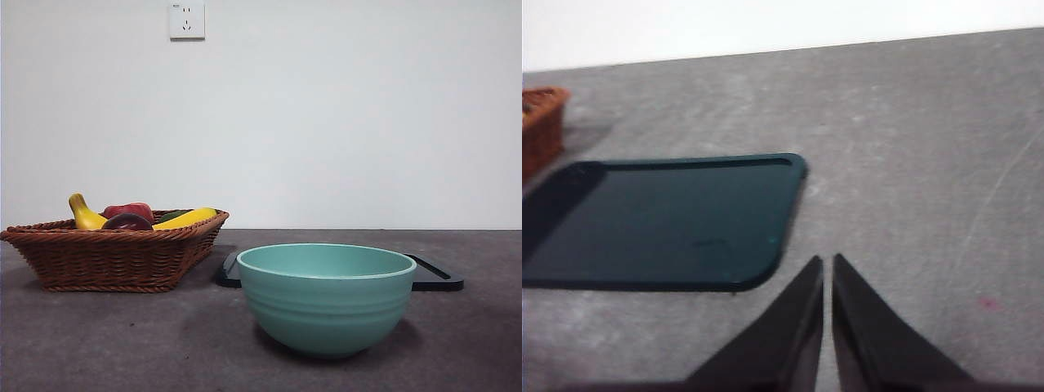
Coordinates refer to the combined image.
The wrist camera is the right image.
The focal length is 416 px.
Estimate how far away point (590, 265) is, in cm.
31.5
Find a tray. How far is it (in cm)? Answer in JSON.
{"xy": [661, 220], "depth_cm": 35.2}
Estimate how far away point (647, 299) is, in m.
0.283
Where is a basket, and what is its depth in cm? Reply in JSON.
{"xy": [541, 129], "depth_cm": 43.8}
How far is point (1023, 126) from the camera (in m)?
0.406
